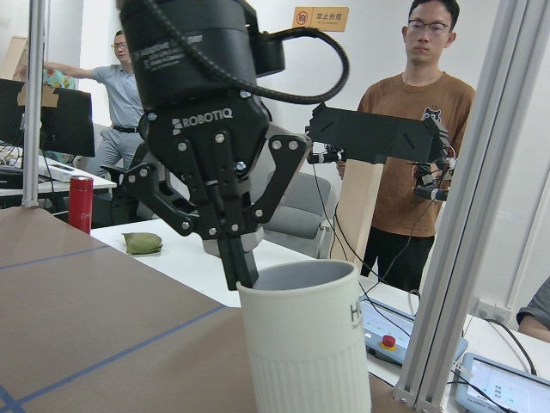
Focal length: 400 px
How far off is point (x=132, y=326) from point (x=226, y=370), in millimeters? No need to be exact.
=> 197 mm
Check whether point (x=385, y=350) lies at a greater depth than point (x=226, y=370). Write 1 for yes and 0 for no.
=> 1
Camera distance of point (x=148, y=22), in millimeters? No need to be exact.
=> 229 mm
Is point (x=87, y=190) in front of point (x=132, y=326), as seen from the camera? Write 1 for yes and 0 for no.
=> 0
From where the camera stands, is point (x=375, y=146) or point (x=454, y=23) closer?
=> point (x=375, y=146)
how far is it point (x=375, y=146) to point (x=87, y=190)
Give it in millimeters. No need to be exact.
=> 887 mm
